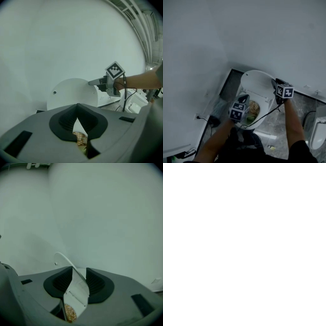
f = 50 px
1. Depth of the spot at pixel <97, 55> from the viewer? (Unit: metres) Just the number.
0.530
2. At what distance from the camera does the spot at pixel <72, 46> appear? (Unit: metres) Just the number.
0.412
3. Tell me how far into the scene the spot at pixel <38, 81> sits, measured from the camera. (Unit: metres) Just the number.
0.416
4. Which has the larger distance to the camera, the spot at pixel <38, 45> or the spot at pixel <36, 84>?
spot at pixel <36, 84>
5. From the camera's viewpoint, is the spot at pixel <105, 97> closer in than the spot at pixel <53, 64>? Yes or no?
No.
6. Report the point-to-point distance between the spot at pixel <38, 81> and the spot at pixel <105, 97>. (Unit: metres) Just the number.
1.103
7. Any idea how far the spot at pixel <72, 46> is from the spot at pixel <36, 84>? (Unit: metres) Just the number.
0.587
